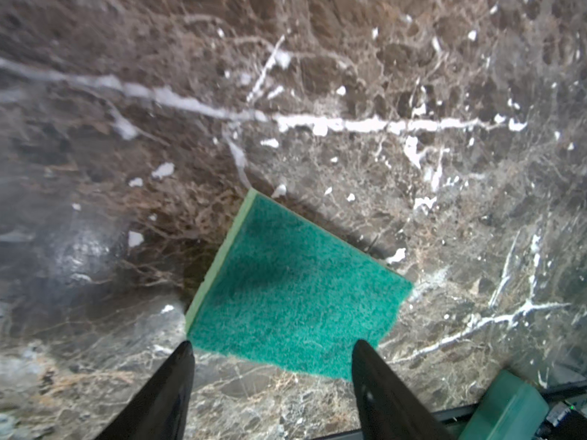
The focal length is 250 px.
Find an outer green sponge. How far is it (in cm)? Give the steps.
Pixel: (295, 295)
Endpoints: (267, 362), (332, 235)
Apparent size = √((332 - 267)² + (362 - 235)²) = 143 px
Real size ≈ 6.8 cm
Distance from the camera = focal length · real size / apparent size = 250 · 6.8 / 143 = 11.9 cm
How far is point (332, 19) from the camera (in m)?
0.114
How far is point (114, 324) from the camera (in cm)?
11.3
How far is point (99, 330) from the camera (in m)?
0.111
